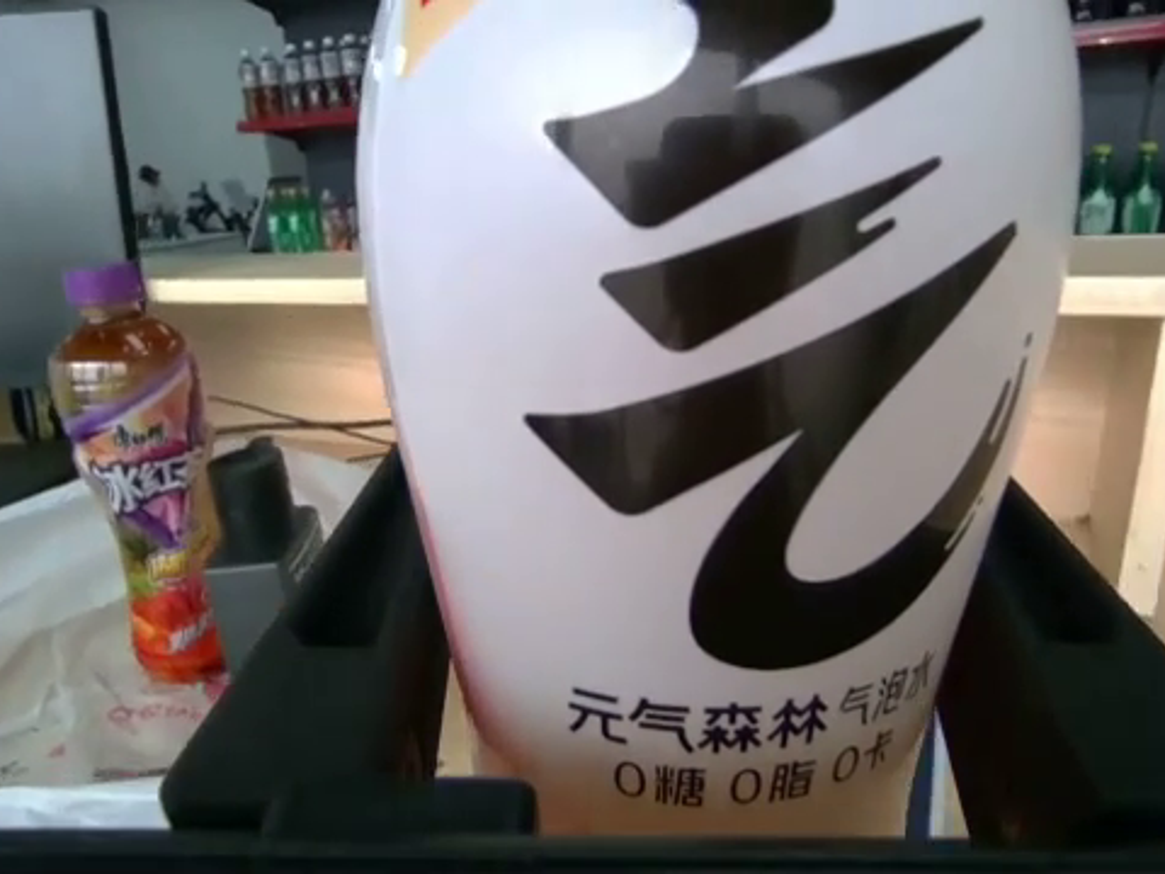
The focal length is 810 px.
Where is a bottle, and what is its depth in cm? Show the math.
Position in the image: (124, 367)
Edges: (89, 269), (217, 672)
Apparent size = sqrt((217 - 89)^2 + (672 - 269)^2) = 423 px
True size: about 21.4 cm
Distance = focal length * true size / apparent size = 810 * 21.4 / 423 = 41.0 cm
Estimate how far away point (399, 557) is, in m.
0.10
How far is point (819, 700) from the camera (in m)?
0.07
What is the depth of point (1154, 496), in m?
0.41
